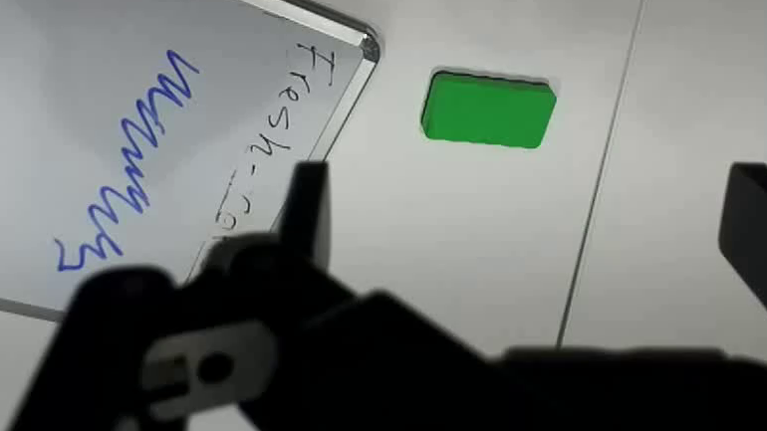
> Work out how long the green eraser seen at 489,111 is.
Around 108 millimeters.
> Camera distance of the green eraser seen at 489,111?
Around 602 millimeters.
